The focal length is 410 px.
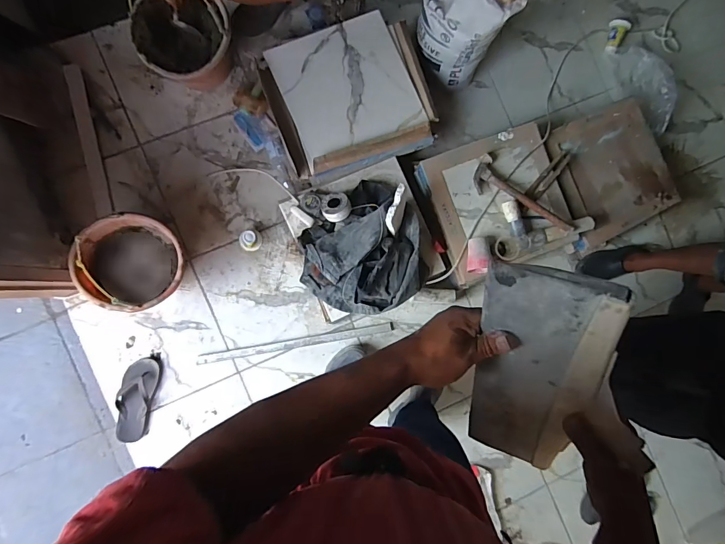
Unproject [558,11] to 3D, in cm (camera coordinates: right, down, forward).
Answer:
(75.0, -99.2, 154.3)

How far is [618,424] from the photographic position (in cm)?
41.2

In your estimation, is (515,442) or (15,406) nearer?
(515,442)

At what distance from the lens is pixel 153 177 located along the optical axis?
1394 mm

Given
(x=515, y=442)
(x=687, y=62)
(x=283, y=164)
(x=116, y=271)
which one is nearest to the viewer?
(x=515, y=442)

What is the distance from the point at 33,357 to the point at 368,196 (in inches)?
48.62

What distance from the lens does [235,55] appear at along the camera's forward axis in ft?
4.693

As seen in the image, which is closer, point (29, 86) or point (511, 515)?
point (29, 86)

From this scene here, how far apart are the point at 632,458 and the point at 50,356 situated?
167.0 centimetres

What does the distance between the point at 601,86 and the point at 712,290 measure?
86.0cm

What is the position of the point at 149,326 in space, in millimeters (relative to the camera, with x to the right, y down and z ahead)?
(-695, 179, 1392)

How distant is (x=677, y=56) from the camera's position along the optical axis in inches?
61.25

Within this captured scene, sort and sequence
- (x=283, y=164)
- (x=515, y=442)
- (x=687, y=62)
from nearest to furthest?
(x=515, y=442) < (x=283, y=164) < (x=687, y=62)

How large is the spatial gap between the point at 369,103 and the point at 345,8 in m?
0.360

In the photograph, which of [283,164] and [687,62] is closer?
[283,164]

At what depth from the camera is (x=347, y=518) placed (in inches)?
12.09

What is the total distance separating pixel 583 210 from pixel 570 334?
115.1cm

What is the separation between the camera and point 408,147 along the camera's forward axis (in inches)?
52.84

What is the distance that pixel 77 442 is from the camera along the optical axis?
1.435 metres

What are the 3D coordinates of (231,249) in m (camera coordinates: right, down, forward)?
(-0.435, -0.076, 1.412)

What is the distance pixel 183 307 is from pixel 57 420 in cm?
57.3

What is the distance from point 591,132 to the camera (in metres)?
1.385

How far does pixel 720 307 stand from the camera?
4.585 ft
